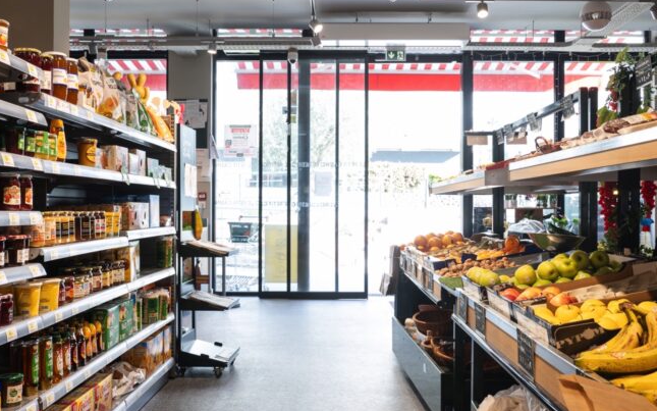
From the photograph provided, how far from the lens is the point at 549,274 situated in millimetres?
2756

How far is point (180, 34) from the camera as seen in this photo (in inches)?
365

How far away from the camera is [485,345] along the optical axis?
2606 millimetres

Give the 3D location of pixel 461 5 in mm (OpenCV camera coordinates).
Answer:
(1741, -2587, 7862)

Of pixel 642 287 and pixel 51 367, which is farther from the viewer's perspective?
pixel 51 367

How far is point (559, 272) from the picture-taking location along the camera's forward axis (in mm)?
2734

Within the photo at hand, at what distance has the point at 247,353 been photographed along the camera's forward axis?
18.7 feet

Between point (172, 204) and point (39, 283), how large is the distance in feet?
7.47

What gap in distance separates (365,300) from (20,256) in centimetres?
690

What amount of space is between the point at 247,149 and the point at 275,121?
629 millimetres

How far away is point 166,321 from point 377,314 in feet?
12.1

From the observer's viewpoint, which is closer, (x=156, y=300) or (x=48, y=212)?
(x=48, y=212)

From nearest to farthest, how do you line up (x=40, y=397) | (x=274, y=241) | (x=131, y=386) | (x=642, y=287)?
(x=642, y=287) → (x=40, y=397) → (x=131, y=386) → (x=274, y=241)

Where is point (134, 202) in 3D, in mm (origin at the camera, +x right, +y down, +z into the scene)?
(-1352, -18, 4247)

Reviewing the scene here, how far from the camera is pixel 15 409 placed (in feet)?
8.44

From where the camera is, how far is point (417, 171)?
10.2 metres

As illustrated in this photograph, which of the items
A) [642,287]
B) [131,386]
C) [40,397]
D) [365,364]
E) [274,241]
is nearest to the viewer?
[642,287]

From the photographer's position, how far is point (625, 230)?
2811mm

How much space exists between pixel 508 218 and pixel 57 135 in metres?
7.31

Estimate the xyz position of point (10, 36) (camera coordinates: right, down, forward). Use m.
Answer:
(-1.98, -1.05, 3.87)

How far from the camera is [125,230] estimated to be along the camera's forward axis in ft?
13.1

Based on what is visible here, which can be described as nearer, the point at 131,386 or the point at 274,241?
the point at 131,386

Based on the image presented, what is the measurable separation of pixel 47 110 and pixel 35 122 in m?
0.14
